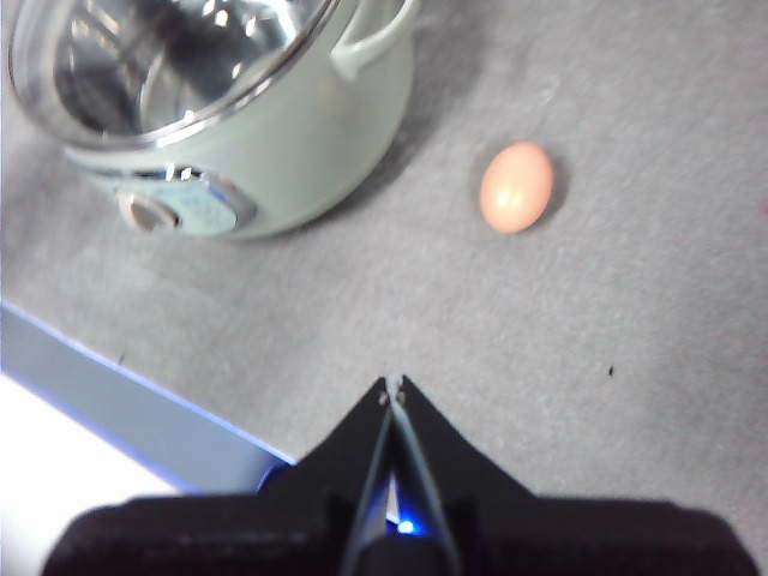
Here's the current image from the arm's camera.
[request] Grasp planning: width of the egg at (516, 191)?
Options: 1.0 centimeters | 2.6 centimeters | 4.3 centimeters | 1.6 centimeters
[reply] 4.3 centimeters
